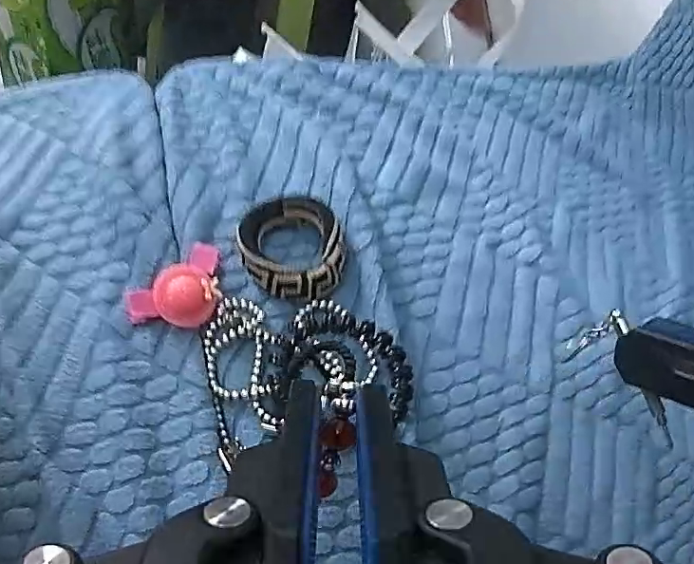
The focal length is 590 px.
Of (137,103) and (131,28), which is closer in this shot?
(137,103)

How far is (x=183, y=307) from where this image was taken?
0.711ft

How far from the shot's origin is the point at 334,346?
0.753 ft

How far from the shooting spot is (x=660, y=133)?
394 millimetres

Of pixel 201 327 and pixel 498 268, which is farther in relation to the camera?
pixel 498 268

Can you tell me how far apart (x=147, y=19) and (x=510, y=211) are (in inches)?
25.82

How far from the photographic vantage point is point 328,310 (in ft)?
0.79

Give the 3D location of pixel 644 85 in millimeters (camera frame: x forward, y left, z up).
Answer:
(397, -234, 150)

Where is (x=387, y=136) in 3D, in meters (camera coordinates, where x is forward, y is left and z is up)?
(0.309, -0.022, 0.079)

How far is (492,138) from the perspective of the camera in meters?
0.34

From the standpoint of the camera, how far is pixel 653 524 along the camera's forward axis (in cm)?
22.1

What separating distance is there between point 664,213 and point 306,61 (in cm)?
25.3

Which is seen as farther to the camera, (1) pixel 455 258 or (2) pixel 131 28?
(2) pixel 131 28

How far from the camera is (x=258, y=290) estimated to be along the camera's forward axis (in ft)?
0.78

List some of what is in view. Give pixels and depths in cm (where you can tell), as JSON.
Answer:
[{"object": "pink clip", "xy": [180, 296], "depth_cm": 21.7}, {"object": "blue sofa cover", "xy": [539, 218], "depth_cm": 30.7}, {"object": "black-and-gold patterned bangle", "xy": [290, 244]}]

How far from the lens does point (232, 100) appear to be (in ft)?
0.99

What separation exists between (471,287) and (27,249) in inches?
7.96

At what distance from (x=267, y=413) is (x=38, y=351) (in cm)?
9.2
